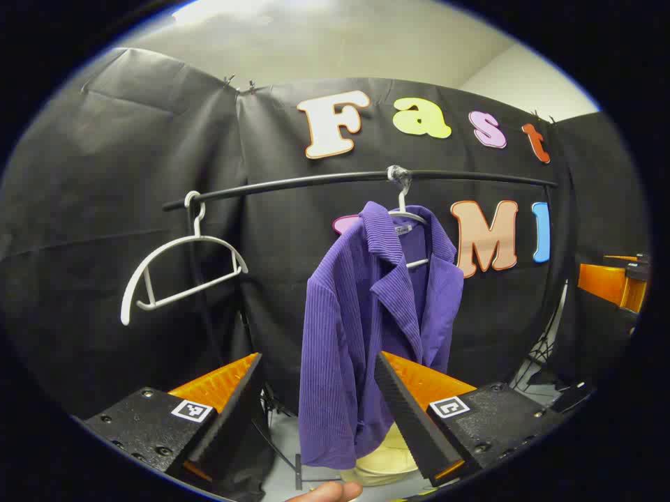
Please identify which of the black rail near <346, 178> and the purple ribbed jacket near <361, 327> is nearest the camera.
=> The purple ribbed jacket is closer.
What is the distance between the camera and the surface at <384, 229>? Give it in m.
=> Its depth is about 0.262 m.
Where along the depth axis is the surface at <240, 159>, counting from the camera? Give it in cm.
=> The depth is 64.6 cm.
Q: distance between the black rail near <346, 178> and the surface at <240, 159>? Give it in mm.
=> Roughly 515 mm in a straight line.
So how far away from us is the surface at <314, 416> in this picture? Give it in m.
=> The camera is 0.206 m from the surface at <314, 416>.
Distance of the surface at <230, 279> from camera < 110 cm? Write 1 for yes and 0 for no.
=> 1
